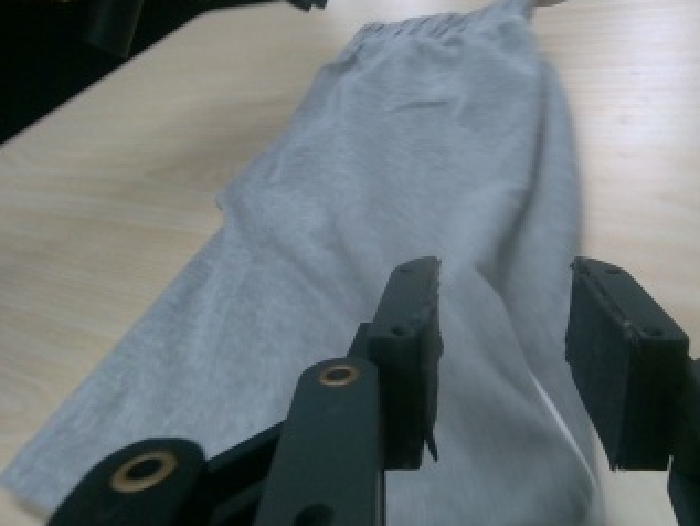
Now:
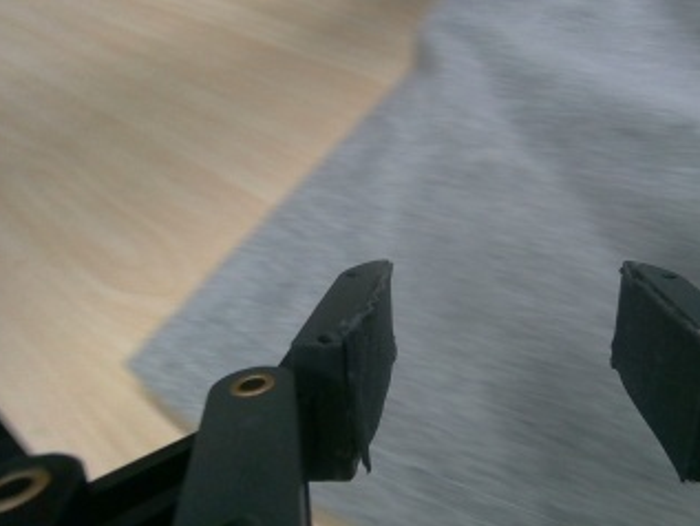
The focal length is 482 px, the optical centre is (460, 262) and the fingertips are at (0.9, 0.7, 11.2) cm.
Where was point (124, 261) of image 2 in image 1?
[7, 412]
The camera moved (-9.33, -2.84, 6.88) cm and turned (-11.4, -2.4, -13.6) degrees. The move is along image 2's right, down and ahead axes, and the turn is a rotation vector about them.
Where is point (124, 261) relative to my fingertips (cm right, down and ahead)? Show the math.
Match in image 1: (7, 412)
Lens distortion: small
Without the rotation = (7, 412) rotated by (11.4, 2.4, 13.6) degrees = (41, 208)
Parallax in x = 41 - 124 = -83 px
Pixels from centre = 41 - 460 = -419 px
Depth = (focal length × move right - pixels from centre × move ahead) / parallax = (482 × (-9.33) - (-419) × 6.88) / (-83) = (-4497.06 - (-2882.72)) / (-83) = -1614.34 / (-83) = 19.4 cm
Right of the camera = (x - centre x) × depth / focal length = (124 - 460) × 19.4 / 482 = -13.5 cm
Down from the camera = (y - centre y) × depth / focal length = (261 - 262) × 19.4 / 482 = 0.0 cm
From the fingertips = (right, down, depth) - fingertips = (-13.5, 0.0, 19.4) - (0.9, 0.7, 11.2) = (-14.4, -0.7, 8.2) cm
If I closed now, would that point be between the fingertips? no
